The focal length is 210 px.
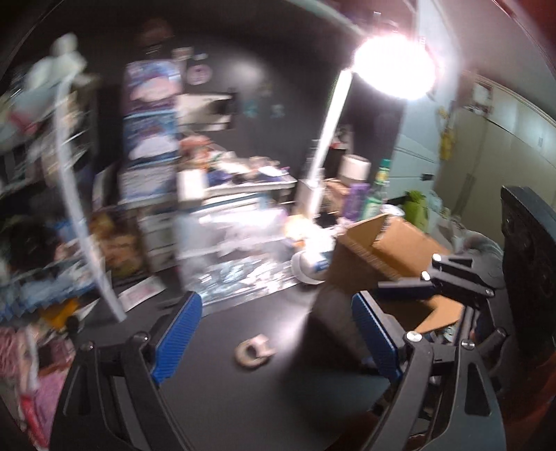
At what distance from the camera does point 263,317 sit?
1.117ft

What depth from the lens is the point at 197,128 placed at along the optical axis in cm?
44.1

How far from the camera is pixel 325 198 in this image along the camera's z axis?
649 mm

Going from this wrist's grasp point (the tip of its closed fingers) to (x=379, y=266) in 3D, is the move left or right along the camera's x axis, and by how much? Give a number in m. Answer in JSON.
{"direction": "right", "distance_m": 0.110}

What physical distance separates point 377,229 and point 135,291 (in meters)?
0.449

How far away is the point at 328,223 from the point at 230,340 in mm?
404

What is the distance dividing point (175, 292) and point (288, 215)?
362 millimetres

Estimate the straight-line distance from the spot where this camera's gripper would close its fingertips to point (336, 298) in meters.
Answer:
0.190

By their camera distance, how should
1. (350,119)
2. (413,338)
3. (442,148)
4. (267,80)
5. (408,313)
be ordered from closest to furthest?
(413,338), (408,313), (267,80), (350,119), (442,148)

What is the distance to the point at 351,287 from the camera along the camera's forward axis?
0.847 ft

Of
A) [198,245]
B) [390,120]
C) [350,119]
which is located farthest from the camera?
[350,119]

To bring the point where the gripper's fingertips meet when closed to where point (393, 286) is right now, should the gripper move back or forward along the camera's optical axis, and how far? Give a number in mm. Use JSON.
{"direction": "forward", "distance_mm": 32}

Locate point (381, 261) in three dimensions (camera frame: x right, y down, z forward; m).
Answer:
(0.195, 0.050, 0.363)

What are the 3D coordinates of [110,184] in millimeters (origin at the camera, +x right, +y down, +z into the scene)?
(-288, -86, 278)

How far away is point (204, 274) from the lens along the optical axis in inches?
13.30

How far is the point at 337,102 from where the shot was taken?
406mm

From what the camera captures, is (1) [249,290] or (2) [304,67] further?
(2) [304,67]

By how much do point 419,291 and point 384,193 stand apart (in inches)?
18.57

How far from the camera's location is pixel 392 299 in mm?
168

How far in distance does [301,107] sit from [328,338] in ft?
1.979

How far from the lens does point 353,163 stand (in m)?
0.603

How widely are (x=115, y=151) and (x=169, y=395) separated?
0.463 m

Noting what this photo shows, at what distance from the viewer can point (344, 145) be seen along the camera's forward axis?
25.72 inches

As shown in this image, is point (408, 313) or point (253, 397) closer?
point (408, 313)

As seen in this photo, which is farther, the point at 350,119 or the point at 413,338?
the point at 350,119

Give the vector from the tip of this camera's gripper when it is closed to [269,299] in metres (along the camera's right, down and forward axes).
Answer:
(-0.013, 0.084, 0.247)

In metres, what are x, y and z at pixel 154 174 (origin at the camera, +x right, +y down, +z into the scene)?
(-0.203, -0.100, 0.300)
